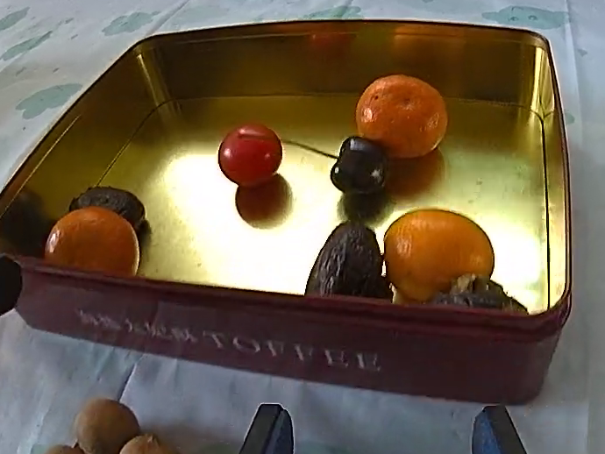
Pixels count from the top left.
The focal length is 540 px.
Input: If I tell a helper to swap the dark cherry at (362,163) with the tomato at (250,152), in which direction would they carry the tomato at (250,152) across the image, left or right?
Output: Right
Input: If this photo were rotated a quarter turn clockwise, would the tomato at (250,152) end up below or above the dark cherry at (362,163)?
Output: Above
